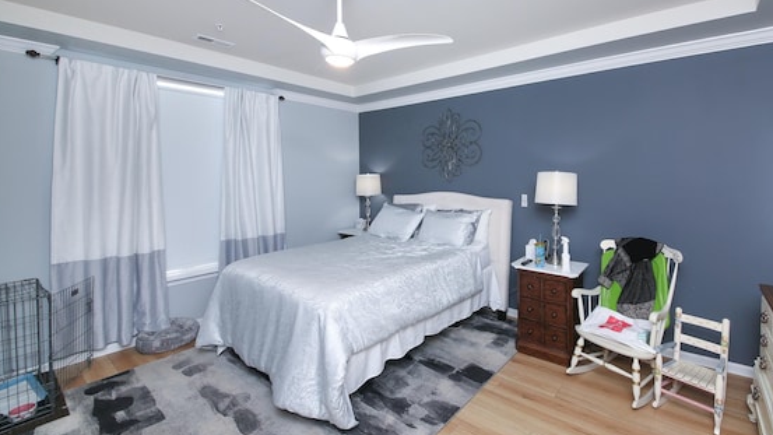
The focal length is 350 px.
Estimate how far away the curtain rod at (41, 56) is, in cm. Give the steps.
Edge pixels: (24, 52), (59, 60)
Physical size ≈ 27.1 cm
Size in the image = √((59 - 24)² + (60 - 52)²) = 36 px
Depth = focal length × physical size / size in the image = 350 × 27.1 / 36 = 263.5 cm
